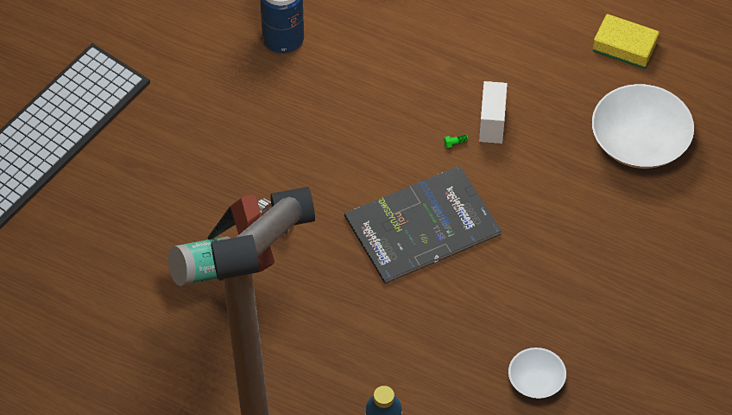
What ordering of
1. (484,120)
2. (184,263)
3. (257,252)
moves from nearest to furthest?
(257,252) < (184,263) < (484,120)

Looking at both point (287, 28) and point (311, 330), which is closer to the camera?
point (311, 330)

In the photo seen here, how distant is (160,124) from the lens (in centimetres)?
371.1

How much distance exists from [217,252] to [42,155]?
2.611 ft

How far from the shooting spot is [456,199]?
3.613 meters

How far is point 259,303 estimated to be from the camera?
3513 mm

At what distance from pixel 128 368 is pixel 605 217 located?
2.669 feet

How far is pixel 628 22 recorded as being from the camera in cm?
379.1

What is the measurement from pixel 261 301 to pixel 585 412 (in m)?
0.544

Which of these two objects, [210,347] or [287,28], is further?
[287,28]

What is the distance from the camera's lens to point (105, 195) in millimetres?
3629

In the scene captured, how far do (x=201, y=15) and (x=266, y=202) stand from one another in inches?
17.49

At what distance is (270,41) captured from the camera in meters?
3.771

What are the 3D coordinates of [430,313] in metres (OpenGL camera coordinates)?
(0.102, -0.168, -3.504)

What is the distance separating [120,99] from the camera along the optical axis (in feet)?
12.210

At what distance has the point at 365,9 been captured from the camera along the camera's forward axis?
3.850 metres

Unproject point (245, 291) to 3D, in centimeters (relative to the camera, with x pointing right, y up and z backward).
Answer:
(-16.3, -11.4, -299.1)

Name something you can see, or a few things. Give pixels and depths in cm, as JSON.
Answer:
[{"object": "bowl", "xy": [642, 125], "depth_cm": 370.6}, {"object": "sponge", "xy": [626, 41], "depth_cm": 376.7}]
